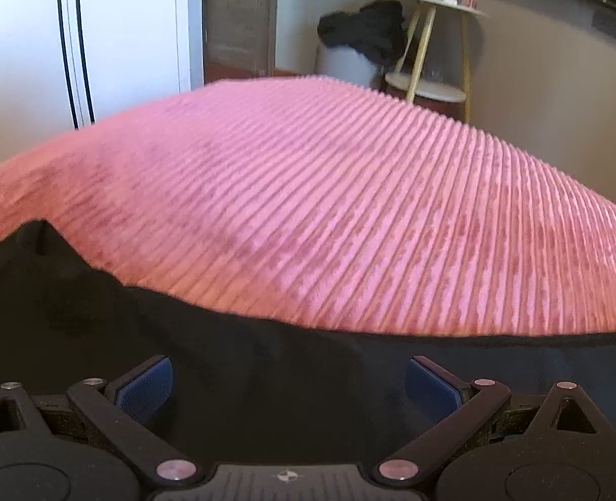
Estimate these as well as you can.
- depth of the spot at x=578, y=128
- The spot at x=578, y=128 sits about 132.4 cm away.
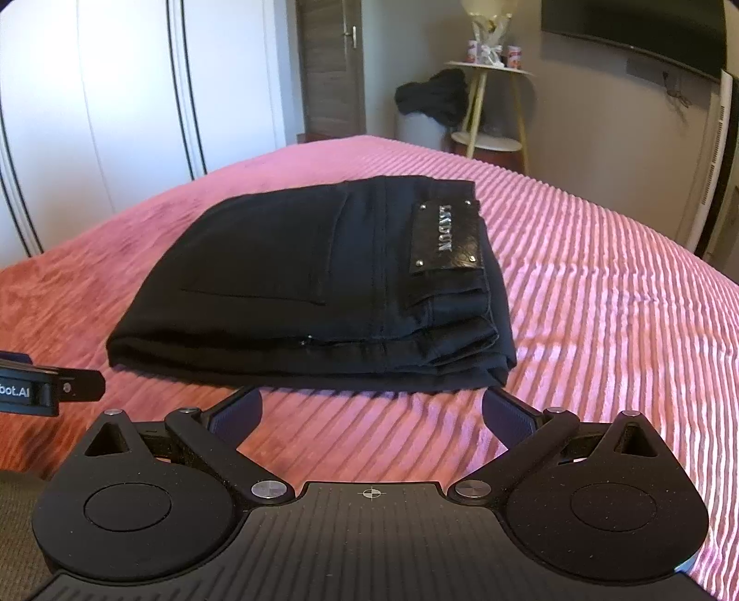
- depth of the spot at x=378, y=206
- The spot at x=378, y=206 sits about 34.6 cm away.
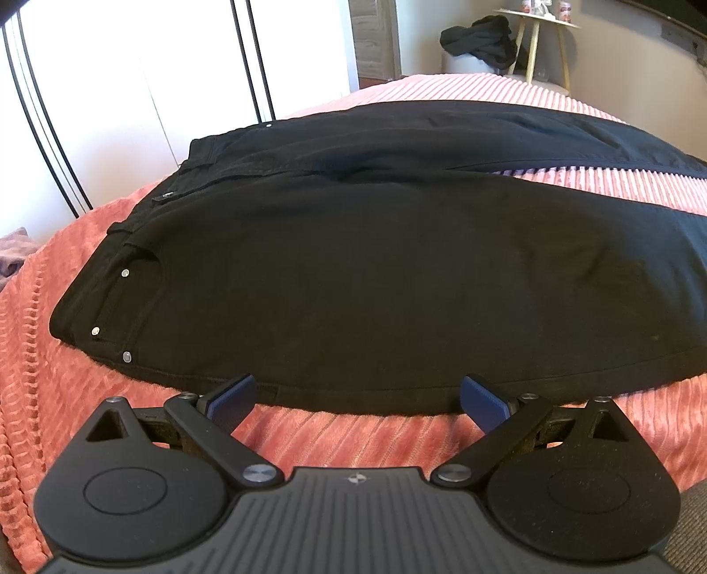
- depth of the spot at x=401, y=424
- The spot at x=401, y=424 sits about 15.8 cm away.
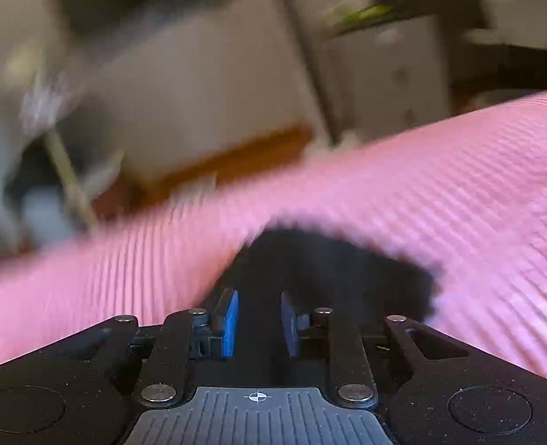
- depth of the spot at x=114, y=239
- The spot at x=114, y=239 sits about 37.9 cm away.
